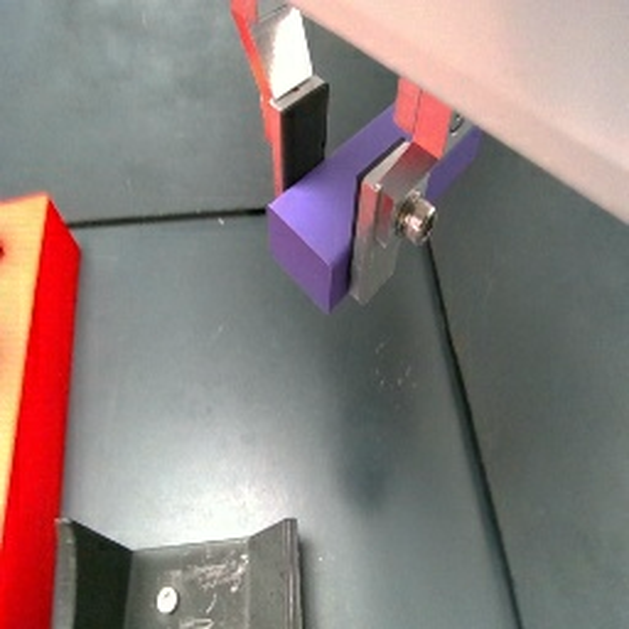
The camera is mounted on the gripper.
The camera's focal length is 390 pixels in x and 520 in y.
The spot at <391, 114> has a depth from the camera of eighteen centimetres.
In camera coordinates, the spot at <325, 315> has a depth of thirty centimetres.
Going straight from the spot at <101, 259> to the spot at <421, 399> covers twenty-eight centimetres.
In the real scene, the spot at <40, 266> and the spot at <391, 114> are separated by twenty-five centimetres, point to point.
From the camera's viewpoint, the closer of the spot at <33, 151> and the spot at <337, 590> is the spot at <337, 590>.
